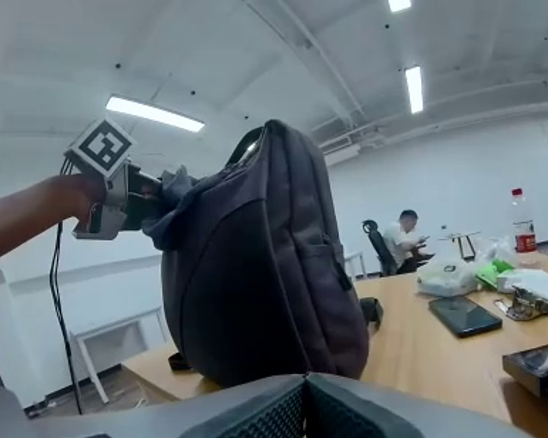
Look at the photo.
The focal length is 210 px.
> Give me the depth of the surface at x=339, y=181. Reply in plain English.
Measured from the camera, the surface at x=339, y=181 is 494.4 cm away.
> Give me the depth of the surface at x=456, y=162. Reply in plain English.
Measured from the camera, the surface at x=456, y=162 is 337.0 cm away.
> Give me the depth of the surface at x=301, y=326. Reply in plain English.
Measured from the camera, the surface at x=301, y=326 is 19.7 cm away.
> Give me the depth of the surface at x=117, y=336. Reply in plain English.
Measured from the camera, the surface at x=117, y=336 is 248.7 cm away.
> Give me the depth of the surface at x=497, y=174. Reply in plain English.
Measured from the camera, the surface at x=497, y=174 is 285.2 cm away.
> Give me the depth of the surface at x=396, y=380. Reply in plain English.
Measured from the camera, the surface at x=396, y=380 is 18.5 cm away.
